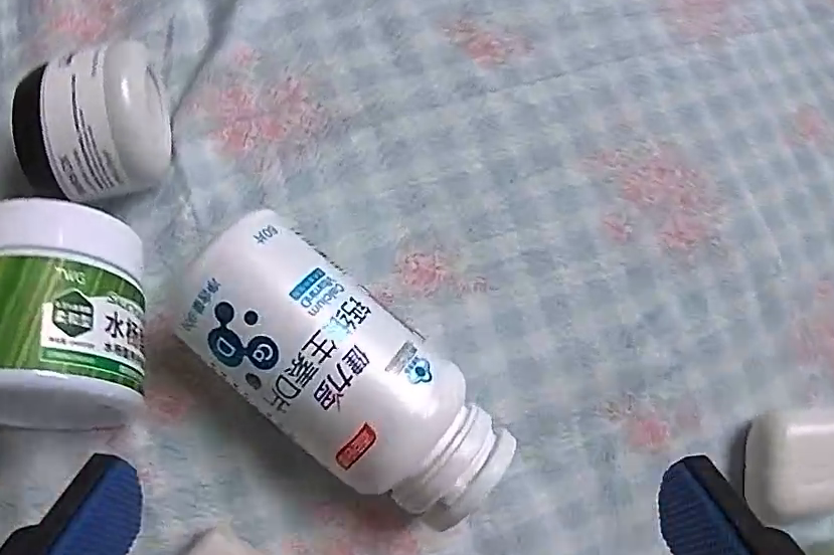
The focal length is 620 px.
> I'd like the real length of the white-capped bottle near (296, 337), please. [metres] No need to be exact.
0.11 m
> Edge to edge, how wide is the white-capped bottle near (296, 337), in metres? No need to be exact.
0.04 m
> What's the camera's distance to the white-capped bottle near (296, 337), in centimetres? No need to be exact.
16 cm
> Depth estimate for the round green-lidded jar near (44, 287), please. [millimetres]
158 mm
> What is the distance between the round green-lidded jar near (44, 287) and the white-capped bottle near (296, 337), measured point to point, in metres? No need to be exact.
0.08 m
